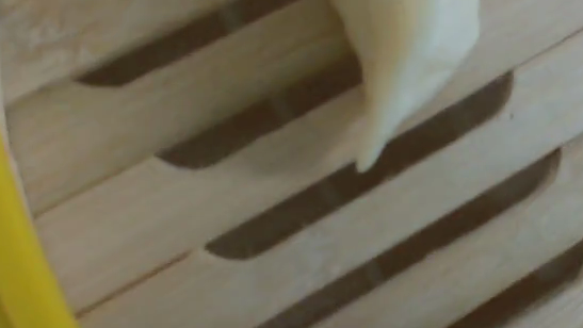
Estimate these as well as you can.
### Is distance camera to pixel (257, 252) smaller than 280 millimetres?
yes

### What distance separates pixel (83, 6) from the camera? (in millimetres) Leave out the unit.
142

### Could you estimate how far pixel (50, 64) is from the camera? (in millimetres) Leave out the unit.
140

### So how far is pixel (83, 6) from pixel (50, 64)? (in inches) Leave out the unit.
0.4

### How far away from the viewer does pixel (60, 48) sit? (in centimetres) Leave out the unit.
14.0

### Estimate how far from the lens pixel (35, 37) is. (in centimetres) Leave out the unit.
14.0

